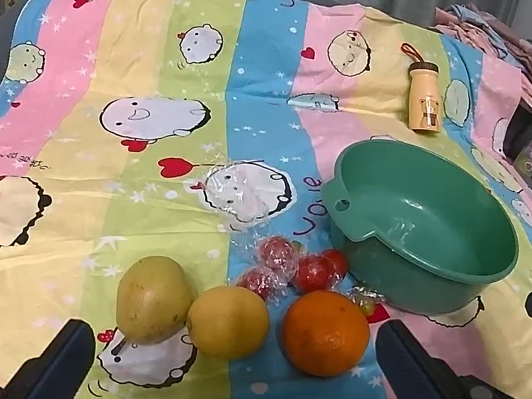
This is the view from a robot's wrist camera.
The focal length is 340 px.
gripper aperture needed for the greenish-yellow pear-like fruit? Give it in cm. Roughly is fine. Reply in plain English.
The greenish-yellow pear-like fruit measures 5 cm across.

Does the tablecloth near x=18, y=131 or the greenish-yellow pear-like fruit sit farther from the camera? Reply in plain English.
Out of the tablecloth and the greenish-yellow pear-like fruit, the one further from the camera is the tablecloth.

